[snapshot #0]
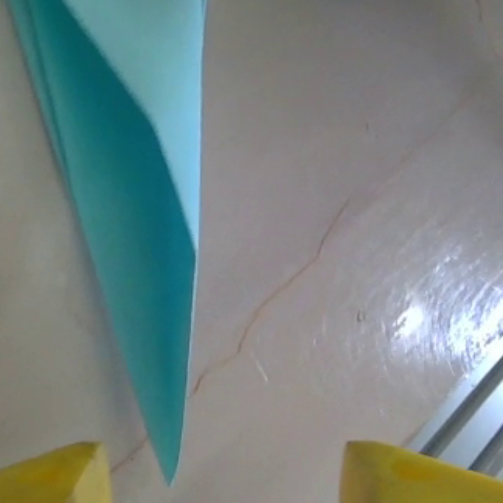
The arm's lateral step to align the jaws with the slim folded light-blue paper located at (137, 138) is 0.6 inches left.
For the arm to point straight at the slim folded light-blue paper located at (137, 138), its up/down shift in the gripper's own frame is 1.6 inches up.
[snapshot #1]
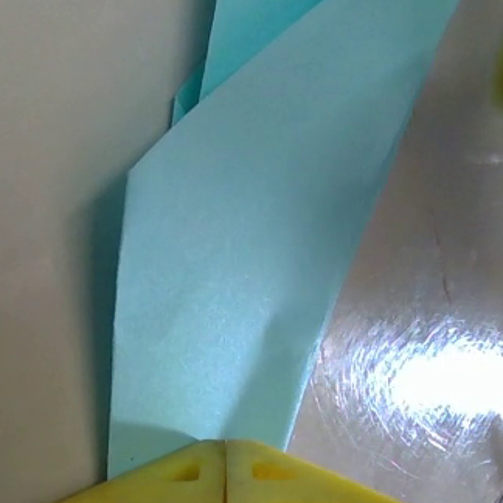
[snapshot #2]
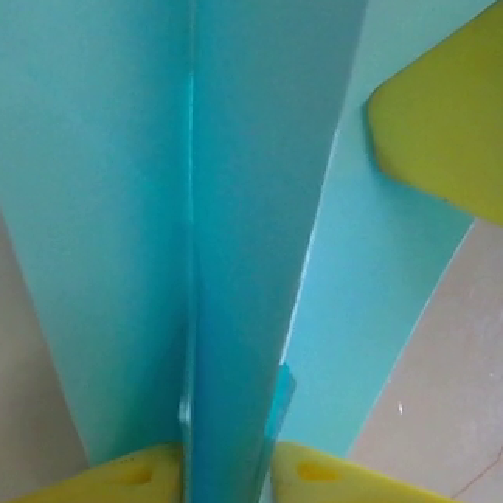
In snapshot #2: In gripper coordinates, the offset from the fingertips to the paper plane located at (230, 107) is 0.0 inches right, 2.0 inches up and 0.9 inches forward.
